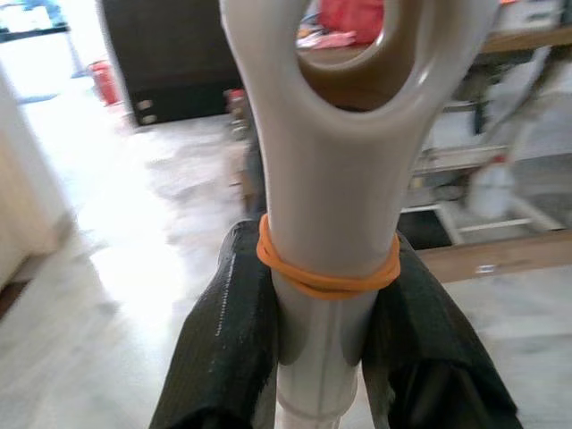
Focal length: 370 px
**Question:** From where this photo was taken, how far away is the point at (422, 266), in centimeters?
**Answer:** 8 centimeters from the camera.

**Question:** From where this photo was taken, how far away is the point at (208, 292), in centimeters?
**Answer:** 7 centimeters from the camera.

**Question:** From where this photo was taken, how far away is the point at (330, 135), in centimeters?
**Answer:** 6 centimeters from the camera.

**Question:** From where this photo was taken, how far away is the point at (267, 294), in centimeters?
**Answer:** 7 centimeters from the camera.

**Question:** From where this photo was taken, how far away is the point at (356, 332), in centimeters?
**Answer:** 7 centimeters from the camera.

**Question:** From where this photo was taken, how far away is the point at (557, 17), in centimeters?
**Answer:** 96 centimeters from the camera.

